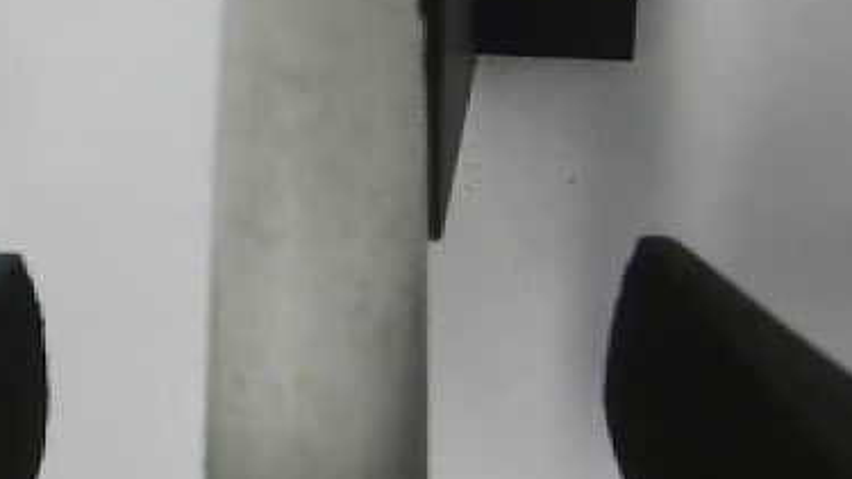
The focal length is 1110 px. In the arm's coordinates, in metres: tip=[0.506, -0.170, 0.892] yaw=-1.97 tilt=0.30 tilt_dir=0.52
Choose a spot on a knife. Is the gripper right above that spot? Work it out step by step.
Knife: at (310, 287)
Going straight down, the gripper lands at: (330, 337)
Gap right in the picture ≈ 0.006 m
Gap up in the picture ≈ 0.020 m
Picture right, in the arm's axes = (cos(yaw), sin(yaw)) = (cos(-1.97), sin(-1.97)) = (-0.389, -0.921)
Picture up, in the arm's axes = (-sin(yaw), cos(yaw)) = (0.921, -0.389)
Move = gap right * picture right + gap up * picture up = 0.006 * (-0.389, -0.921) + 0.020 * (0.921, -0.389) = (0.016, -0.013) m
Goal = tip + move = (0.506, -0.170) + (0.016, -0.013) = (0.522, -0.183) m
Distance to move = sqrt(0.016^2 + (-0.013)^2) = 0.021 m
Lined up (within 0.02 m)? 0.021 >= 0.02, so no
